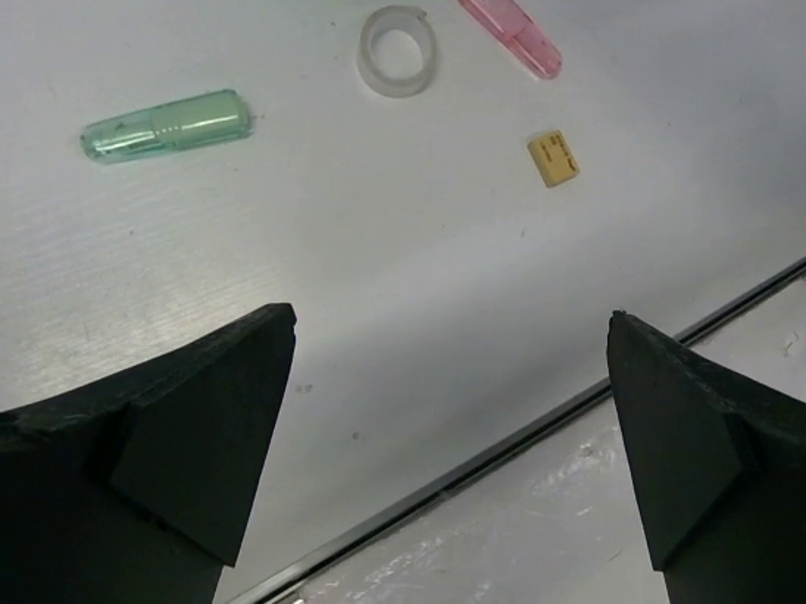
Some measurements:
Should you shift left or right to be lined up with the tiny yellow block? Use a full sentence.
For alignment with the tiny yellow block, the direction of travel is right.
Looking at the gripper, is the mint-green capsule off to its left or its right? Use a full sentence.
To grasp the mint-green capsule, the jaws have to slide left.
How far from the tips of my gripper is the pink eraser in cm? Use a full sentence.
The distance from the fingertips to the pink eraser is 29cm.
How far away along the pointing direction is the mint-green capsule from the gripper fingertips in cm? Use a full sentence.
The along-axis distance from the fingertips to the mint-green capsule works out to 17cm.
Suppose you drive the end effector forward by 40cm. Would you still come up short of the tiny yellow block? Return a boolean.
false
